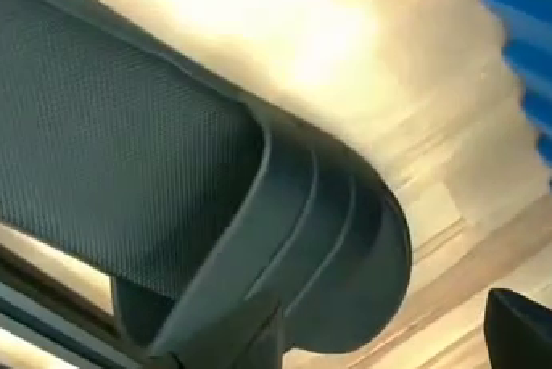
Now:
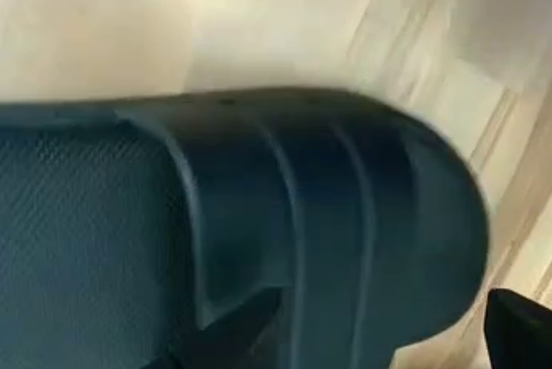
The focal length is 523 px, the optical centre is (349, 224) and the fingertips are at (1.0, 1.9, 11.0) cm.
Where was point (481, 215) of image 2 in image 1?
[404, 290]
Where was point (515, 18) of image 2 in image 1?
[491, 177]
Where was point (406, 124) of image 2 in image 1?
[390, 201]
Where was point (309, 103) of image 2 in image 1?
[343, 153]
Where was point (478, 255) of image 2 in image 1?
[385, 313]
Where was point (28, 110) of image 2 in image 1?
[190, 64]
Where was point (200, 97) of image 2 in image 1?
[280, 115]
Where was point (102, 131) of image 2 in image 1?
[222, 99]
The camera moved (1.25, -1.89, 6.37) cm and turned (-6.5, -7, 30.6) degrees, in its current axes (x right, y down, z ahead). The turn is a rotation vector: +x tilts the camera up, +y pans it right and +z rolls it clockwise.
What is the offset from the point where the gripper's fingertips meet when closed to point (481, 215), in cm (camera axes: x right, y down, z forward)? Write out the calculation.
Match in image 1: (404, 290)
Lens distortion: small
With the camera's turn undone = (404, 290) rotated by (6.5, 7, -30.6) degrees = (477, 179)
Parallax in y = 179 - 215 = -36 px
Pixels from centre = 179 - 224 = -45 px
Depth = (focal length * move down - pixels from centre * move ahead) / parallax = (523 * (-1.89) - (-45) * 6.37) / (-36) = (-988.47 - (-286.65)) / (-36) = -701.82 / (-36) = 19.5 cm
Right of the camera = (x - centre x) * depth / focal length = (481 - 349) * 19.5 / 523 = 4.9 cm
Down from the camera = (y - centre y) * depth / focal length = (215 - 224) * 19.5 / 523 = -0.3 cm
From the fingertips = (right, down, depth) - fingertips = (4.9, -0.3, 19.5) - (1.0, 1.9, 11.0) = (3.9, -2.2, 8.5) cm
Would closing now pinch that exact spot? no
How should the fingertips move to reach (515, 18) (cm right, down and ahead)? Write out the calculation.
Match in image 1: (491, 177)
Lens distortion: small
With the camera's turn undone = (491, 177) rotated by (6.5, 7, -30.6) degrees = (500, 28)
Parallax in x = 500 - 515 = -15 px
Pixels from centre = 500 - 349 = 151 px
Depth = (focal length * move right - pixels from centre * move ahead) / parallax = (523 * 1.25 - 151 * 6.37) / (-15) = (653.75 - 961.87) / (-15) = -308.12 / (-15) = 20.5 cm
Right of the camera = (x - centre x) * depth / focal length = (515 - 349) * 20.5 / 523 = 6.5 cm
Down from the camera = (y - centre y) * depth / focal length = (18 - 224) * 20.5 / 523 = -8.1 cm
From the fingertips = (right, down, depth) - fingertips = (6.5, -8.1, 20.5) - (1.0, 1.9, 11.0) = (5.5, -10.0, 9.5) cm
Would closing now pinch that exact spot? no
